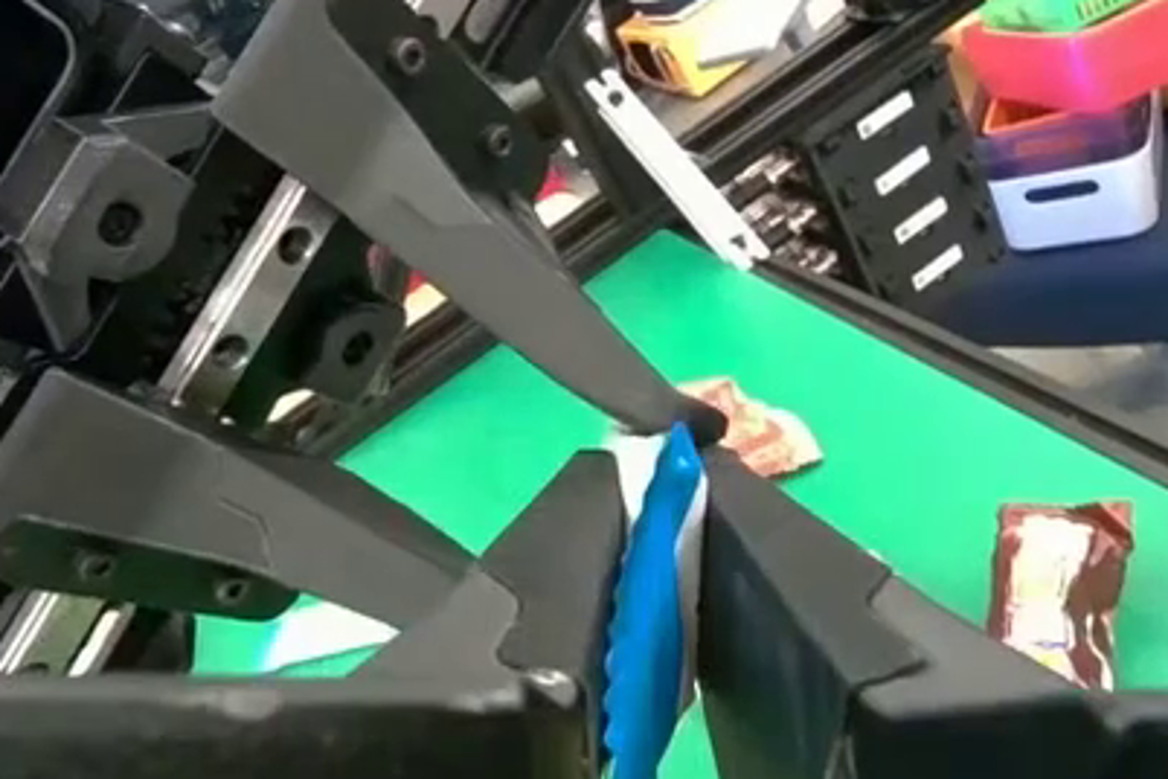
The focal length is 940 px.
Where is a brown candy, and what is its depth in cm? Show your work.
Location: (1064, 545)
Edges: (994, 578), (1121, 597)
Span in pixels = sqrt((1121 - 994)**2 + (597 - 578)**2) = 128 px
Real span ~ 3.5 cm
Distance = focal length * real span / span in pixels = 940 * 3.5 / 128 = 25.7 cm
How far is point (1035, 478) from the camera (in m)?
0.321
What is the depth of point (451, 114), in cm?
14.8
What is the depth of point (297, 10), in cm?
12.7
